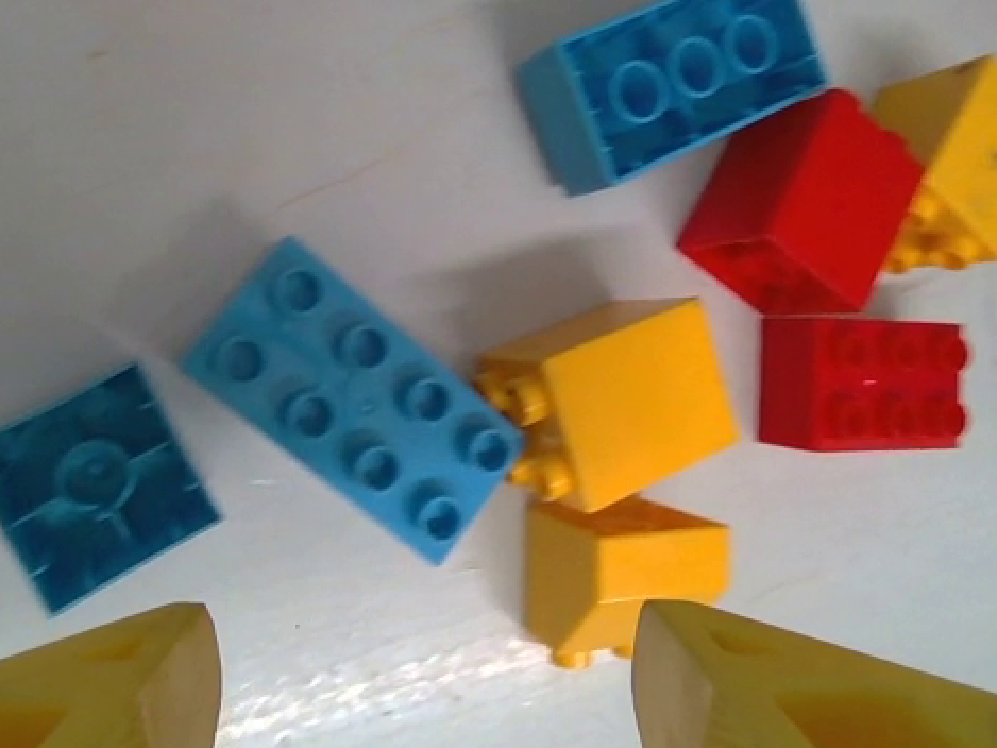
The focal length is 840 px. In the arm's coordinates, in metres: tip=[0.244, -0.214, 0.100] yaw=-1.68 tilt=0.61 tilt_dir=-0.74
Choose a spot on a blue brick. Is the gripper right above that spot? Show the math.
Blue brick: at (657, 81)
Going straight down, the gripper lands at: (272, 519)
Error right in the image ≈ 0.077 m
Error up in the image ≈ 0.089 m
Image right, in the arm's axes = (cos(yaw), sin(yaw)) = (cos(-1.68), sin(-1.68)) = (-0.109, -0.994)
Image up, in the arm's axes = (-sin(yaw), cos(yaw)) = (0.994, -0.109)
Move = error right * image right + error up * image up = 0.077 * (-0.109, -0.994) + 0.089 * (0.994, -0.109) = (0.080, -0.086) m
Goal = tip + move = (0.244, -0.214) + (0.080, -0.086) = (0.324, -0.300) m
Distance to move = sqrt(0.080^2 + (-0.086)^2) = 0.117 m
Lined up (within 0.02 m)? 0.117 >= 0.02, so no
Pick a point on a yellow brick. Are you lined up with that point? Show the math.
Yellow brick: at (615, 394)
Going straight down, the gripper lands at: (272, 519)
Error right in the image ≈ 0.060 m
Error up in the image ≈ 0.025 m
Image right, in the arm's axes = (cos(yaw), sin(yaw)) = (cos(-1.68), sin(-1.68)) = (-0.109, -0.994)
Image up, in the arm's axes = (-sin(yaw), cos(yaw)) = (0.994, -0.109)
Move = error right * image right + error up * image up = 0.060 * (-0.109, -0.994) + 0.025 * (0.994, -0.109) = (0.018, -0.062) m
Goal = tip + move = (0.244, -0.214) + (0.018, -0.062) = (0.262, -0.276) m
Distance to move = sqrt(0.018^2 + (-0.062)^2) = 0.065 m
Lined up (within 0.02 m)? 0.065 >= 0.02, so no
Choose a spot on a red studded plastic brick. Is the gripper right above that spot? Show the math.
Red studded plastic brick: at (847, 383)
Going straight down, the gripper lands at: (272, 519)
Error right in the image ≈ 0.132 m
Error up in the image ≈ 0.025 m
Image right, in the arm's axes = (cos(yaw), sin(yaw)) = (cos(-1.68), sin(-1.68)) = (-0.109, -0.994)
Image up, in the arm's axes = (-sin(yaw), cos(yaw)) = (0.994, -0.109)
Move = error right * image right + error up * image up = 0.132 * (-0.109, -0.994) + 0.025 * (0.994, -0.109) = (0.010, -0.134) m
Goal = tip + move = (0.244, -0.214) + (0.010, -0.134) = (0.254, -0.348) m
Distance to move = sqrt(0.010^2 + (-0.134)^2) = 0.134 m
Lined up (within 0.02 m)? 0.134 >= 0.02, so no
